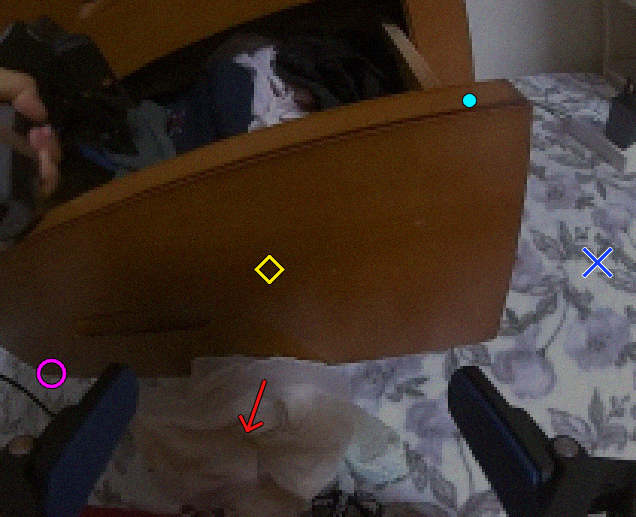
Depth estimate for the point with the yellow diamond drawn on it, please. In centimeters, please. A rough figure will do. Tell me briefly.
Depth: 14 cm.
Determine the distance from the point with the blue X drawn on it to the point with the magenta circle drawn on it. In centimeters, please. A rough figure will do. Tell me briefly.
About 55 cm.
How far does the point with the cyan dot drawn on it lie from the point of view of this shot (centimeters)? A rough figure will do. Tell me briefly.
9 cm or so.
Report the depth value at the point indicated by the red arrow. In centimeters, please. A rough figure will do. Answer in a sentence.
The point indicated by the red arrow sits about 18 cm away.
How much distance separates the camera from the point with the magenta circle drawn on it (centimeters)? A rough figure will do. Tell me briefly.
Depth: 27 cm.
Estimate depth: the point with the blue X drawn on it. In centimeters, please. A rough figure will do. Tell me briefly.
Looks like 32 cm.
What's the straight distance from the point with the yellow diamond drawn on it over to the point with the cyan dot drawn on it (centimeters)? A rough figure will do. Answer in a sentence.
That's roughly 9 cm.
